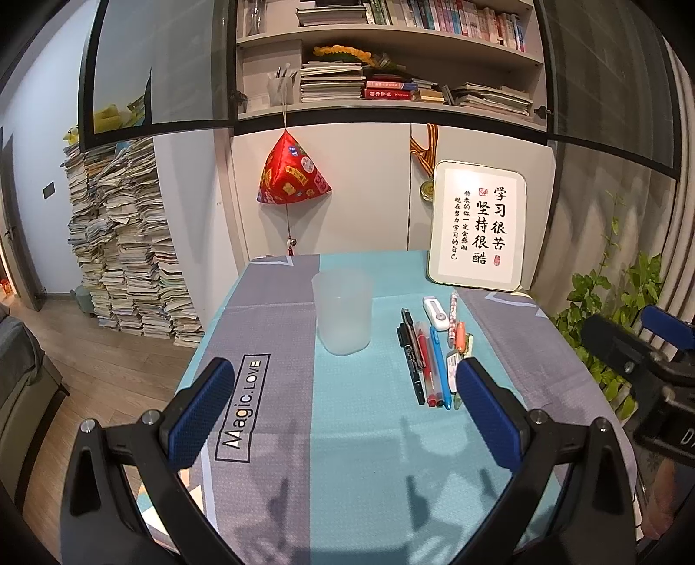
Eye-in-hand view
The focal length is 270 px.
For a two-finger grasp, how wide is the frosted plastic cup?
About 0.068m, judging by the image.
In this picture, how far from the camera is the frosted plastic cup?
Estimated at 0.309m.
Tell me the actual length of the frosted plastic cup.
I'd guess 0.113m.
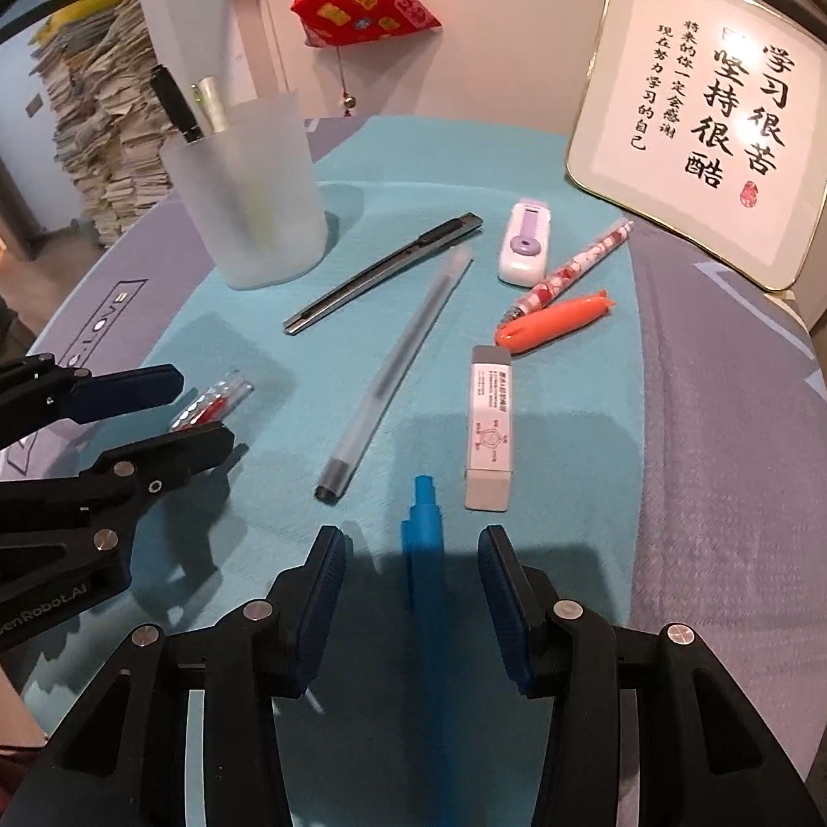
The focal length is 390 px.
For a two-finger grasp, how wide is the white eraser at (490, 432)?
About 0.015m, judging by the image.
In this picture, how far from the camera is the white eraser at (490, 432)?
Estimated at 0.135m.
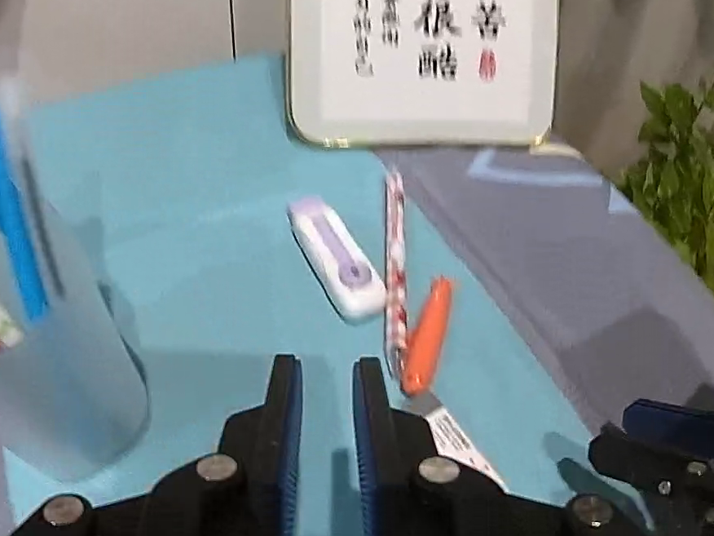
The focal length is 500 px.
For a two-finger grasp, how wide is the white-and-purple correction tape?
About 0.026m, judging by the image.
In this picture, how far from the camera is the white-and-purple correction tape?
Estimated at 0.247m.
